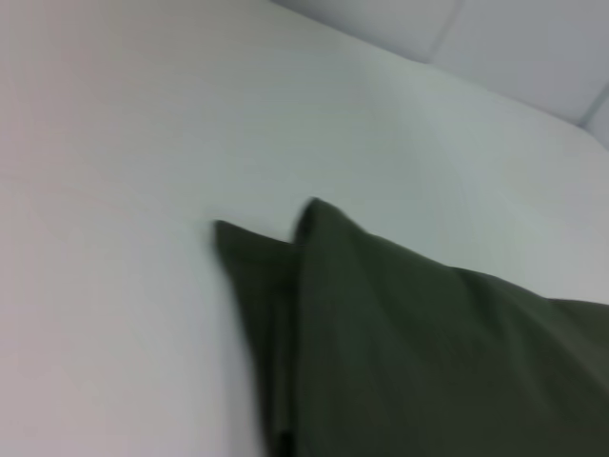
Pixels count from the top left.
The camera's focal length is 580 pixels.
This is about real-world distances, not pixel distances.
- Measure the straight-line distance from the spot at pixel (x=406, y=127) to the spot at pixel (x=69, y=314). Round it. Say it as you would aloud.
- Forty-eight centimetres
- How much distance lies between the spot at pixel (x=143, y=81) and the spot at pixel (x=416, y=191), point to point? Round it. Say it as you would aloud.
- Twenty-five centimetres
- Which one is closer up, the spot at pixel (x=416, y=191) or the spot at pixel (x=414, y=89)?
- The spot at pixel (x=416, y=191)
